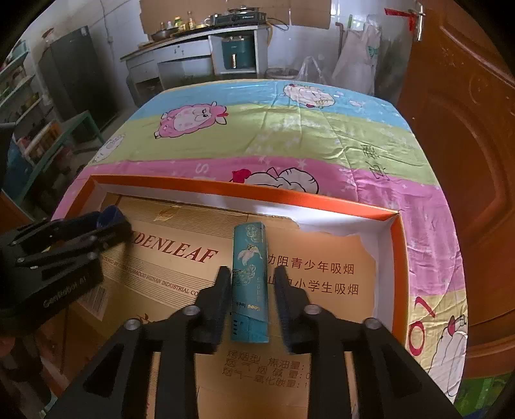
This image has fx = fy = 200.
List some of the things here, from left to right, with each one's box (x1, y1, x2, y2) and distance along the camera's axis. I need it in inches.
orange cardboard box: [63, 175, 407, 419]; 5.1 in
trash bin: [265, 67, 299, 80]; 51.1 in
white plastic bag: [296, 56, 328, 85]; 31.5 in

